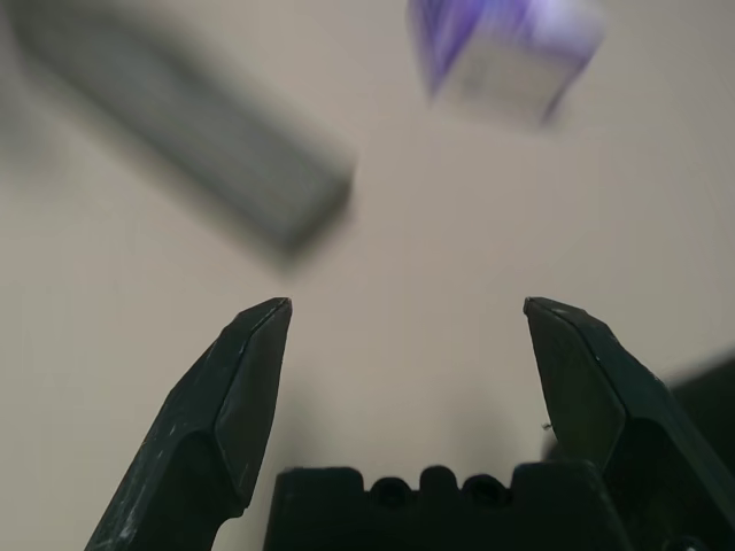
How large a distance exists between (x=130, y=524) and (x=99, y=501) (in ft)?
0.338

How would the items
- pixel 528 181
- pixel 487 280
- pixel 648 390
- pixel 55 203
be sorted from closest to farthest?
pixel 648 390, pixel 55 203, pixel 487 280, pixel 528 181

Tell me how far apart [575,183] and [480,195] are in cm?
9.9

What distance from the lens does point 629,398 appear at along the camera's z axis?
0.079 meters

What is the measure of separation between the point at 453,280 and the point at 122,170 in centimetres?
17.5

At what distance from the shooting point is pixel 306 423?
0.178 m

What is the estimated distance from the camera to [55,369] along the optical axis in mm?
158

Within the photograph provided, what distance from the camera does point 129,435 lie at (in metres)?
0.155

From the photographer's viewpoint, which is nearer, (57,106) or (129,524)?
(129,524)

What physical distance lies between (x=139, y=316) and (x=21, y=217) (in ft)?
0.217

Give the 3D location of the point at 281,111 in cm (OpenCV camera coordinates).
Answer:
(-5.0, -10.0, 27.7)

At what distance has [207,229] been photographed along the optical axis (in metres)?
0.211

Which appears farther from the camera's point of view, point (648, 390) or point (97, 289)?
point (97, 289)

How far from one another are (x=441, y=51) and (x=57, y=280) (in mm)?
261

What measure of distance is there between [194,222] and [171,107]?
0.187 ft

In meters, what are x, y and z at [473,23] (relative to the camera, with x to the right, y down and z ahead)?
(0.070, -0.158, 0.284)

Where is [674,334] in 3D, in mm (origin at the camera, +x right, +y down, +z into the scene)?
(196, 38, 283)

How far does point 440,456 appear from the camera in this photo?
18.9 cm

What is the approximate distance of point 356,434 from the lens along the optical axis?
0.182m

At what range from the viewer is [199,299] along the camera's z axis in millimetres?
192

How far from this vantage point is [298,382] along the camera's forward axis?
186mm

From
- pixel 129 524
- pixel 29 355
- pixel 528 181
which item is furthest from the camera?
pixel 528 181
